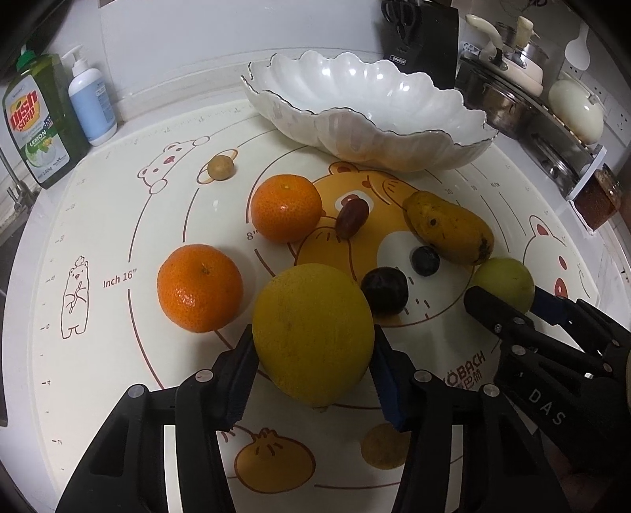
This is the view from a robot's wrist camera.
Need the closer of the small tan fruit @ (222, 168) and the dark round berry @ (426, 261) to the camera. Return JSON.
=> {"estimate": "dark round berry"}
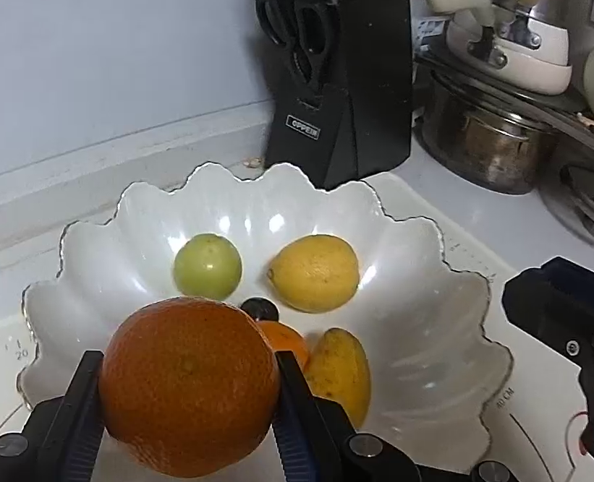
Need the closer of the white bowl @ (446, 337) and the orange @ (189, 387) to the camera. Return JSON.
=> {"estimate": "orange"}
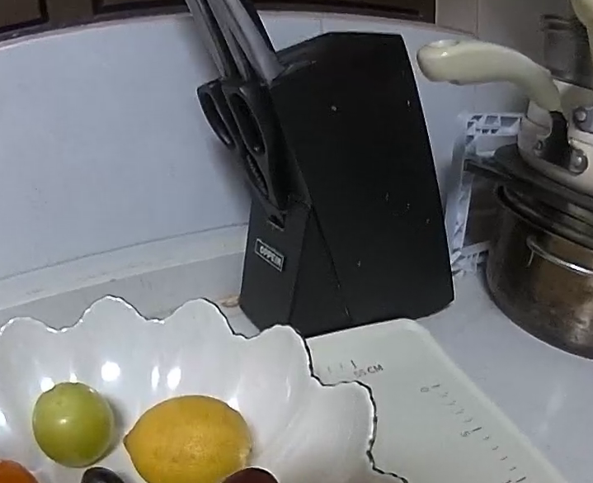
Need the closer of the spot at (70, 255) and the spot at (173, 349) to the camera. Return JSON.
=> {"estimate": "spot at (173, 349)"}
